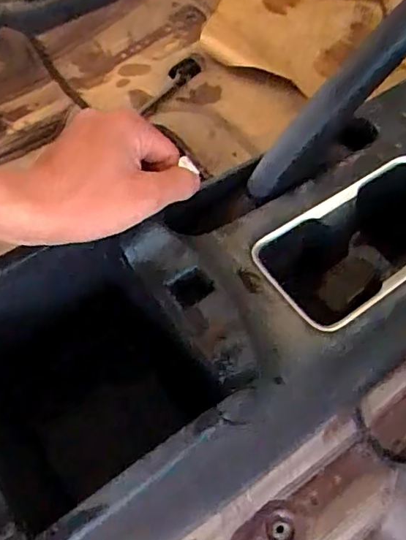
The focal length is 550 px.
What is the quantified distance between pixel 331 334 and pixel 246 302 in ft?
0.21

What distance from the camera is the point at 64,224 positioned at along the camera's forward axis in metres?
0.33

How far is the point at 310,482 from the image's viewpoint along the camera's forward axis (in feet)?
2.05

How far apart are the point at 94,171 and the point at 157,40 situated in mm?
715

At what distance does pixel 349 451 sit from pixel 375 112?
14.78 inches

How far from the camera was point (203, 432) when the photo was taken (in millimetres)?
302

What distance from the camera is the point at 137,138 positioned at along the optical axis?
348 millimetres

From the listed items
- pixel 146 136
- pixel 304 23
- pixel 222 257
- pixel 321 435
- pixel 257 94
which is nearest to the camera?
pixel 146 136

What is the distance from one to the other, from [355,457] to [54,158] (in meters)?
0.48

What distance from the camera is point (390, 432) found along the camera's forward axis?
643 mm

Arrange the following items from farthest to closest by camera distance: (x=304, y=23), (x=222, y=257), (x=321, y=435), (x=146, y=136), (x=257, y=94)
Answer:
1. (x=304, y=23)
2. (x=257, y=94)
3. (x=321, y=435)
4. (x=222, y=257)
5. (x=146, y=136)

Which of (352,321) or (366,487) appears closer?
(352,321)

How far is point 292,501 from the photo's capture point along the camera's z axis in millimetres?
614

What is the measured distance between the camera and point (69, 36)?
0.95m

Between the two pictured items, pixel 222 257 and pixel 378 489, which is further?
pixel 378 489

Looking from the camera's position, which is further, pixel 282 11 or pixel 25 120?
pixel 282 11

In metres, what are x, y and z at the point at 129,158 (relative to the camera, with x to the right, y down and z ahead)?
(-0.046, -0.070, 0.343)

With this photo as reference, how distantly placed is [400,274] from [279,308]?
0.327ft

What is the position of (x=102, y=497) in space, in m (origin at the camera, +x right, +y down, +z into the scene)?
(-0.051, 0.114, 0.283)

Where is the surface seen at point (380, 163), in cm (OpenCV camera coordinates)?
(14.9, -8.9, 45.8)

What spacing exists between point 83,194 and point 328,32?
0.90m

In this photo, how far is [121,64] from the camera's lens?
2.999ft

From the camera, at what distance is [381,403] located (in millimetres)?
637
